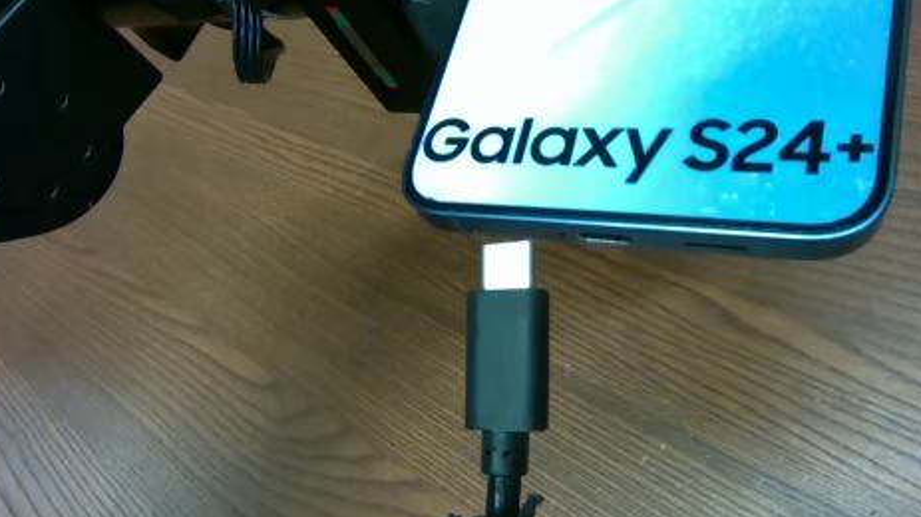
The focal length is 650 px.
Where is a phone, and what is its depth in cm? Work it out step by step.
Location: (663, 112)
Edge pixels: (437, 80), (900, 114)
Apparent size = √((900 - 437)² + (114 - 80)²) = 464 px
Actual size ≈ 7.1 cm
Distance from the camera = focal length · actual size / apparent size = 650 · 7.1 / 464 = 9.9 cm
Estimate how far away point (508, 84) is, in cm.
10.8
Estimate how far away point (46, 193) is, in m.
0.167
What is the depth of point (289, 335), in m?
0.437
